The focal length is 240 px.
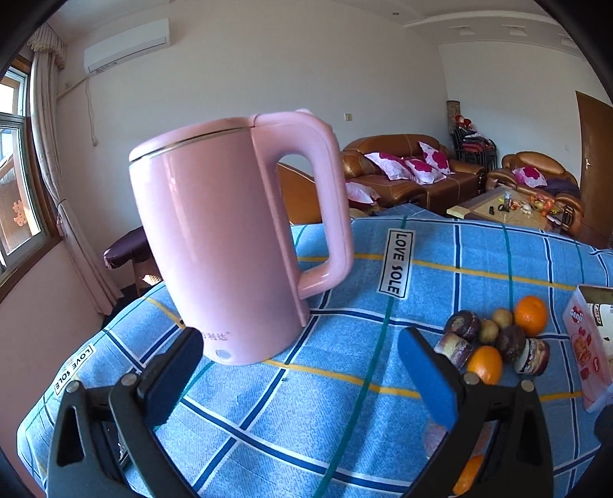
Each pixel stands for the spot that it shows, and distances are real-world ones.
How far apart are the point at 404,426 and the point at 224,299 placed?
0.577ft

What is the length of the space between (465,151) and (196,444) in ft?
13.545

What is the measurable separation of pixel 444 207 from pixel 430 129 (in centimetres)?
189.6

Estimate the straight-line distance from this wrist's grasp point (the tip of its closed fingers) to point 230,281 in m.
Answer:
0.074

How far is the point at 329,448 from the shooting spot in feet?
0.423

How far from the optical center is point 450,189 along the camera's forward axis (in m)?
1.949

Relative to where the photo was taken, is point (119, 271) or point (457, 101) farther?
point (457, 101)

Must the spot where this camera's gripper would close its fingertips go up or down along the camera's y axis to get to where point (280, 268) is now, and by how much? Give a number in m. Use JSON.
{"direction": "up", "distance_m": 0.029}

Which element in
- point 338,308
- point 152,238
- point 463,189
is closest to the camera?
point 152,238

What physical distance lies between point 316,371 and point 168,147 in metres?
0.211

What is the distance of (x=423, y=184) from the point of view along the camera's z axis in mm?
1893

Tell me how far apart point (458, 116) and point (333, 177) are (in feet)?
13.830

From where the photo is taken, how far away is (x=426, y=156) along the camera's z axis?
233.8 cm

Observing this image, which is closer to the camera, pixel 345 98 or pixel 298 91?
pixel 298 91

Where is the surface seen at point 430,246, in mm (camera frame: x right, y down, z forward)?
(166, -20, 264)

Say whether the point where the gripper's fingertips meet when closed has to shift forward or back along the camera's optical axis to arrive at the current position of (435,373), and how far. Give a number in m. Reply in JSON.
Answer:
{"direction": "back", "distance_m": 0.063}

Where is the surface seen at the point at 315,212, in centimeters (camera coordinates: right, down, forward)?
(6.3, -19.7, 91.8)

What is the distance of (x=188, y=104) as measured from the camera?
149.8cm

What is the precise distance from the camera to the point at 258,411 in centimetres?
16.7

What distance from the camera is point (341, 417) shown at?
149 millimetres

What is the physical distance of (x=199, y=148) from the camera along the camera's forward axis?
12.9 centimetres

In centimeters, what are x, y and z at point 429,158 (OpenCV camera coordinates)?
(156.8, -125.9, 232.4)

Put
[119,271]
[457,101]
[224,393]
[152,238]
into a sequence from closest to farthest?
[152,238], [224,393], [119,271], [457,101]

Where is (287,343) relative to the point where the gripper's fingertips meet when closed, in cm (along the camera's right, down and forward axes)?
(-1.3, 5.0, 10.1)

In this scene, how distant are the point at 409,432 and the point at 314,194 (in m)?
0.937

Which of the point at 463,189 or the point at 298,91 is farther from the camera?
the point at 463,189

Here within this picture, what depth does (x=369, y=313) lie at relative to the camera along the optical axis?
0.786 ft
